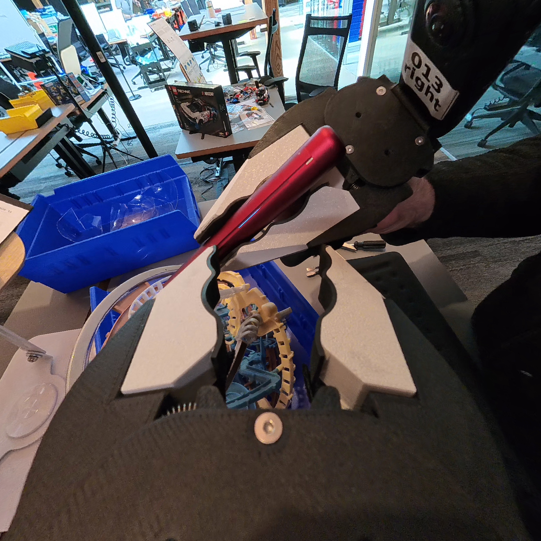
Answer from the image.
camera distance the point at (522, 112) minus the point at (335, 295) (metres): 1.9
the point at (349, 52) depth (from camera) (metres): 4.0
